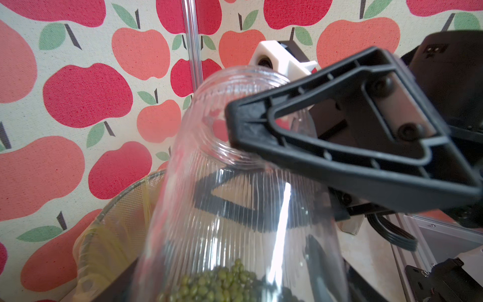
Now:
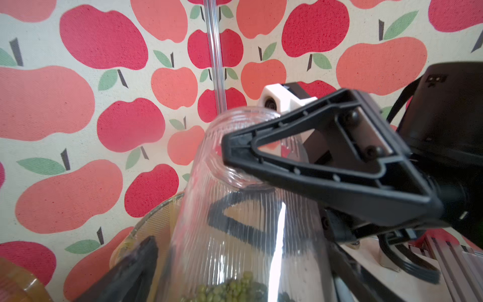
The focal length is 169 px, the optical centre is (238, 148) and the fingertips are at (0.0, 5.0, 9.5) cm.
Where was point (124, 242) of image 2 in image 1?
[90, 228]
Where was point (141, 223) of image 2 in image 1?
[108, 207]
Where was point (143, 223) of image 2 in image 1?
[111, 207]
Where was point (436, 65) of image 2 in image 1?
[434, 34]
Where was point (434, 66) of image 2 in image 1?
[433, 36]
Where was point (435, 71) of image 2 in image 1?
[433, 41]
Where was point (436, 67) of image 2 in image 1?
[434, 36]
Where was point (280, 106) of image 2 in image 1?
[278, 69]
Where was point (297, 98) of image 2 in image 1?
[296, 60]
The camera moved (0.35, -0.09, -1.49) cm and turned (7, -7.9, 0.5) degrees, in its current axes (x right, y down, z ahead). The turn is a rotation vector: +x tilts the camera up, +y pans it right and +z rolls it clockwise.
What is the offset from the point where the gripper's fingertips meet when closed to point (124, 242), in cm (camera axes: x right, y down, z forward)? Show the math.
Same point in image 1: (90, 228)
Lens distortion: small
Corrected for the turn = (90, 228) rotated by (-7, 7.9, -0.5) degrees = (120, 246)
Shift in x = 120 - 124 = -4 px, too small to triangulate
Depth ≈ 25.4 cm
Right of the camera ≈ -17.1 cm
Down from the camera ≈ 13.3 cm
From the fingertips = (right, down, depth) - fingertips = (-17.1, 13.3, 25.4) - (0.0, 5.0, 9.5) = (-17.1, 8.3, 15.9) cm
Would closing now pinch that exact spot? no
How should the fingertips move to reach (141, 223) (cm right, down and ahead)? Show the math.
Same point in image 1: (108, 207)
Lens distortion: small
Corrected for the turn = (108, 207) rotated by (-7, 7.9, -0.5) degrees = (137, 226)
Shift in x = 137 - 141 = -4 px, too small to triangulate
Depth ≈ 29.0 cm
Right of the camera ≈ -16.7 cm
Down from the camera ≈ 12.2 cm
From the fingertips = (right, down, depth) - fingertips = (-16.7, 12.2, 29.0) - (0.0, 5.0, 9.5) = (-16.7, 7.2, 19.5) cm
Would closing now pinch that exact spot? no
